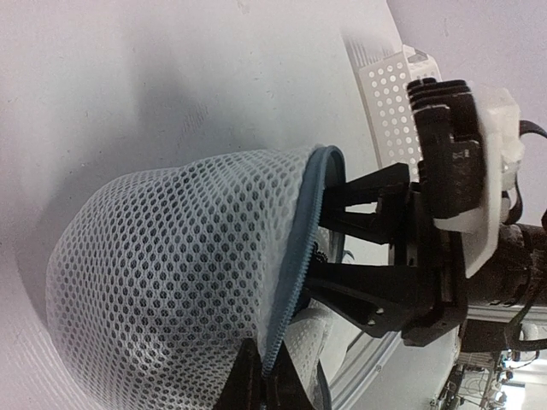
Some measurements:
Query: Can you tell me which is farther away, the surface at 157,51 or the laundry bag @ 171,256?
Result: surface at 157,51
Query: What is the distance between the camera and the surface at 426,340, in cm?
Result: 13.5
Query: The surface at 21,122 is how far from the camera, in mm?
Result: 137
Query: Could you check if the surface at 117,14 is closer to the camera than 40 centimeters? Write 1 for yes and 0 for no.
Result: 1
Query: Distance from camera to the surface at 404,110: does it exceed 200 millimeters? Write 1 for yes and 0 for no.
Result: 1
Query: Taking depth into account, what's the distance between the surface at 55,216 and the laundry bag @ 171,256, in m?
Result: 0.111
